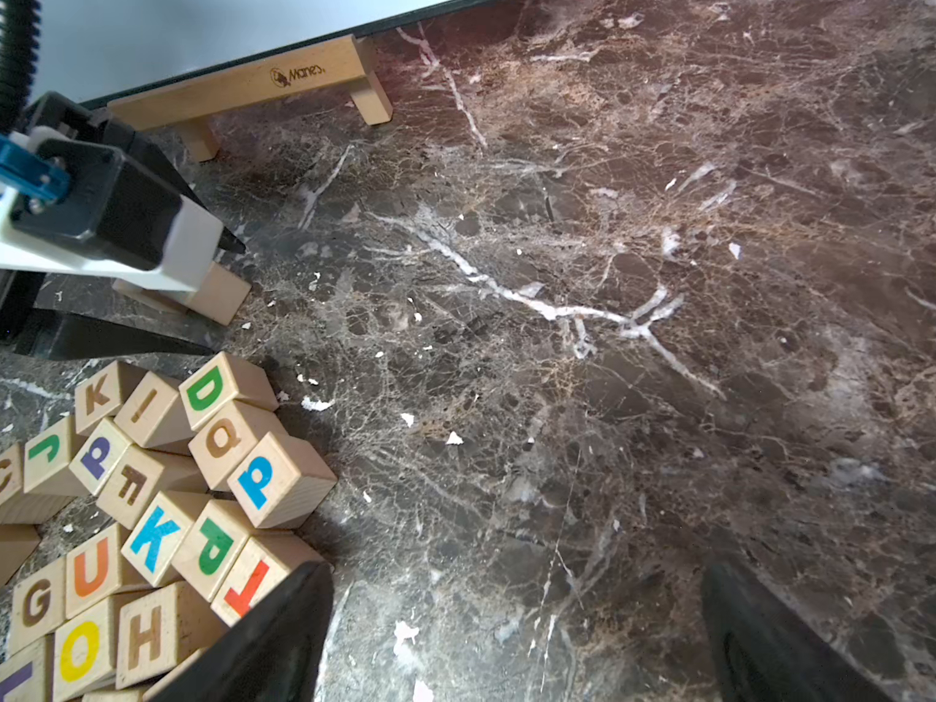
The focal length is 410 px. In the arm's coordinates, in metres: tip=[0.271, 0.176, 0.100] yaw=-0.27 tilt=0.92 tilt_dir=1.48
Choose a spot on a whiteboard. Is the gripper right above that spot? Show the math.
Whiteboard: at (137, 26)
Going straight down, the gripper lands at: (560, 567)
Error right in the picture: about -0.248 m
Error up in the picture: about 0.287 m
Picture right, in the arm's axes = (cos(yaw), sin(yaw)) = (cos(-0.27), sin(-0.27)) = (0.964, -0.267)
Picture up, in the arm's axes = (-sin(yaw), cos(yaw)) = (0.267, 0.964)
Move = error right * picture right + error up * picture up = -0.248 * (0.964, -0.267) + 0.287 * (0.267, 0.964) = (-0.162, 0.343) m
New position = tip + move = (0.271, 0.176) + (-0.162, 0.343) = (0.109, 0.519) m
Distance to move = sqrt((-0.162)^2 + 0.343^2) = 0.379 m
Lined up (within 0.02 m)? 0.379 >= 0.02, so no
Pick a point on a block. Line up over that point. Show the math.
Block: at (280, 480)
Going straight down, the gripper lands at: (560, 567)
Error right in the picture: about -0.121 m
Error up in the picture: about 0.031 m
Picture right, in the arm's axes = (cos(yaw), sin(yaw)) = (cos(-0.27), sin(-0.27)) = (0.964, -0.267)
Picture up, in the arm's axes = (-sin(yaw), cos(yaw)) = (0.267, 0.964)
Move = error right * picture right + error up * picture up = -0.121 * (0.964, -0.267) + 0.031 * (0.267, 0.964) = (-0.108, 0.062) m
New position = tip + move = (0.271, 0.176) + (-0.108, 0.062) = (0.163, 0.238) m
Distance to move = sqrt((-0.108)^2 + 0.062^2) = 0.125 m
Lined up before moving (within 0.02 m)? 0.125 >= 0.02, so no
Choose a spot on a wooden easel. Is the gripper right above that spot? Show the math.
Wooden easel: at (338, 62)
Going straight down, the gripper lands at: (560, 567)
Error right in the picture: about -0.116 m
Error up in the picture: about 0.254 m
Picture right, in the arm's axes = (cos(yaw), sin(yaw)) = (cos(-0.27), sin(-0.27)) = (0.964, -0.267)
Picture up, in the arm's axes = (-sin(yaw), cos(yaw)) = (0.267, 0.964)
Move = error right * picture right + error up * picture up = -0.116 * (0.964, -0.267) + 0.254 * (0.267, 0.964) = (-0.044, 0.276) m
New position = tip + move = (0.271, 0.176) + (-0.044, 0.276) = (0.227, 0.452) m
Distance to move = sqrt((-0.044)^2 + 0.276^2) = 0.279 m
Lined up (within 0.02 m)? 0.279 >= 0.02, so no
